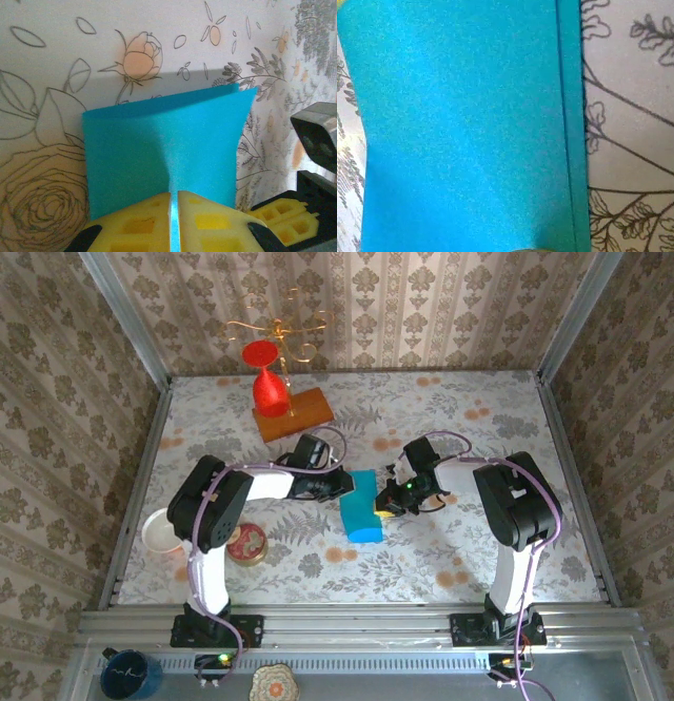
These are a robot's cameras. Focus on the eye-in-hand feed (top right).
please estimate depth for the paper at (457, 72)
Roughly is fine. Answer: It's about 8 centimetres away.
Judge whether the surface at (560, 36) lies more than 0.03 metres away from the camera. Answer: Yes.
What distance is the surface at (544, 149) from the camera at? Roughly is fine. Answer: I'd estimate 7 centimetres.
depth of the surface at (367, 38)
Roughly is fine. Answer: 11 centimetres or so.
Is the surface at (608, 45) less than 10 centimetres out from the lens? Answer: Yes.
